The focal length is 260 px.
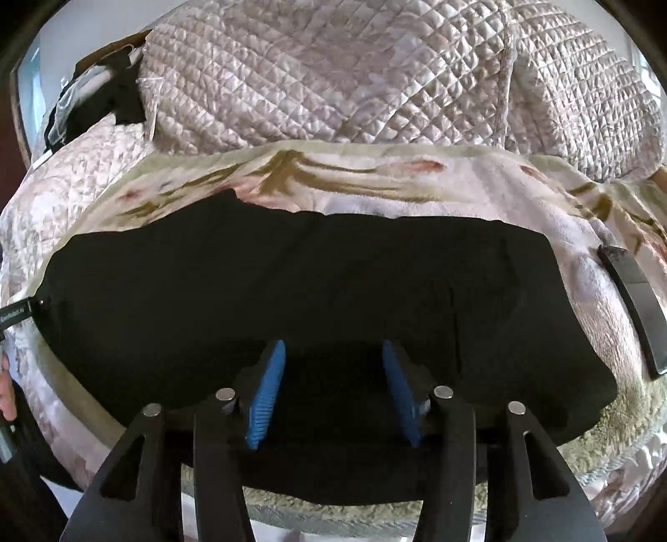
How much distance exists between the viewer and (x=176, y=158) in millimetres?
453

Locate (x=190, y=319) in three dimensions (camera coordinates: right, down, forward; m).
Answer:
(-0.093, 0.026, 0.149)

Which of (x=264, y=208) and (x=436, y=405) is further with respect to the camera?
(x=264, y=208)

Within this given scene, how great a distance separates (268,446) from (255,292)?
0.094 meters

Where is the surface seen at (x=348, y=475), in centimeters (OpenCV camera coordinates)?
(0.7, 8.3, 8.5)

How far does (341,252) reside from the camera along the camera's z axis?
17.1 cm

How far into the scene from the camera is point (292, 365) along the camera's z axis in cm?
12.3

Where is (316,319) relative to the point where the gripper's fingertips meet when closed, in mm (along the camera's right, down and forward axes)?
(-9, -15, 10)

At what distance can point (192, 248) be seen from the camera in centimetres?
20.0

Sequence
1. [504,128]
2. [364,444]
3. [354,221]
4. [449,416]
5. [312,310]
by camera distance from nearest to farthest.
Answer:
[449,416] < [364,444] < [312,310] < [354,221] < [504,128]

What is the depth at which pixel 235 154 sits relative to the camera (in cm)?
42.2

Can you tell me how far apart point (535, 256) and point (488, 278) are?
0.057 metres

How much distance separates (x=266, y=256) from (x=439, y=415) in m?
0.153

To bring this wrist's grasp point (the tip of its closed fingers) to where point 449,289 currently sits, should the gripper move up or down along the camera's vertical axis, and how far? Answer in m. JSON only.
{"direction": "up", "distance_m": 0.031}

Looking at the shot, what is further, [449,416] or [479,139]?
[479,139]

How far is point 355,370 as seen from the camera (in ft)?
0.386

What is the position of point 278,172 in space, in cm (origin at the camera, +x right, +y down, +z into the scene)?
(-7.2, -14.5, 32.3)

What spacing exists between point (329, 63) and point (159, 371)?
1.698ft

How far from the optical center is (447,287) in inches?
5.42

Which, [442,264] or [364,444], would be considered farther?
[442,264]

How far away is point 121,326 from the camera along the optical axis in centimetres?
14.7

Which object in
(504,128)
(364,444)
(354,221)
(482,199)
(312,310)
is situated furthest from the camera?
(504,128)

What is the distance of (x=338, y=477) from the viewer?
85 millimetres

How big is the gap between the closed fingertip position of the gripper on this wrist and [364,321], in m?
0.022

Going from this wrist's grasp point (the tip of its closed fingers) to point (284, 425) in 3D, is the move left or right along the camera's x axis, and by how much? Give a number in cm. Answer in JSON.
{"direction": "left", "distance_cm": 2.3}

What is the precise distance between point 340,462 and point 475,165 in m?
0.377

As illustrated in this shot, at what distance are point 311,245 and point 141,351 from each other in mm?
144
